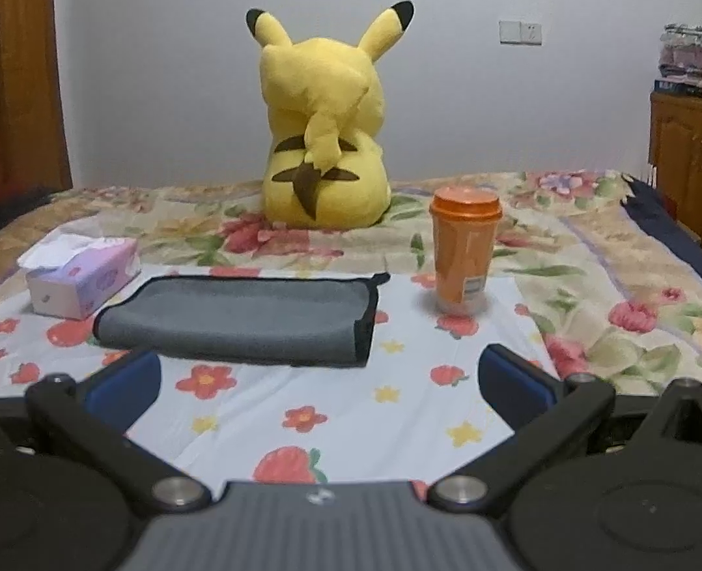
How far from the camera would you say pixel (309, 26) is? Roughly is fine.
1621 millimetres, roughly.
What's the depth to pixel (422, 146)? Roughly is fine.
It's about 1792 millimetres away.
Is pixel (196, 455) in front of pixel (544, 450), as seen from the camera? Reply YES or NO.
NO
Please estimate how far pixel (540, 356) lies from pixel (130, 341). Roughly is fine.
About 425 millimetres.
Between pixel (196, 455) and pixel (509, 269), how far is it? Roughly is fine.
Approximately 513 millimetres.
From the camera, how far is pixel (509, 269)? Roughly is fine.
Close to 686 millimetres.
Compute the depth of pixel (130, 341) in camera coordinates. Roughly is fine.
I'd estimate 473 millimetres.
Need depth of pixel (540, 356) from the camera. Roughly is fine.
Maybe 463 millimetres.
